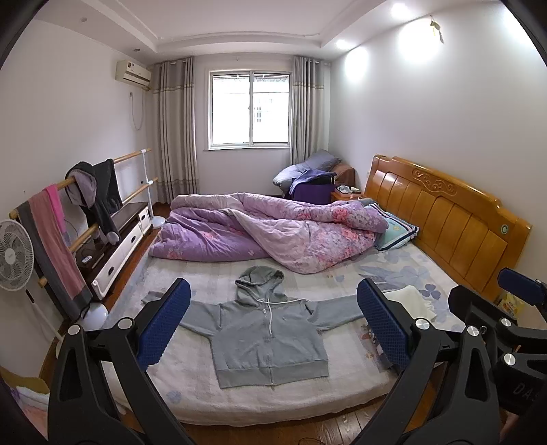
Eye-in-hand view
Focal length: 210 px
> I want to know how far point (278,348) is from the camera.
73.4 centimetres
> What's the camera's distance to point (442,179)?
116.1 centimetres
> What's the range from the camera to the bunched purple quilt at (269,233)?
131.5 centimetres
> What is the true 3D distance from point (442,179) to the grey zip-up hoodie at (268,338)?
155.2 centimetres
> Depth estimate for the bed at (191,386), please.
53.7 centimetres
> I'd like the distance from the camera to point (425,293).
94.8 centimetres
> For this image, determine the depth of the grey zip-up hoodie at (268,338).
78.3 centimetres
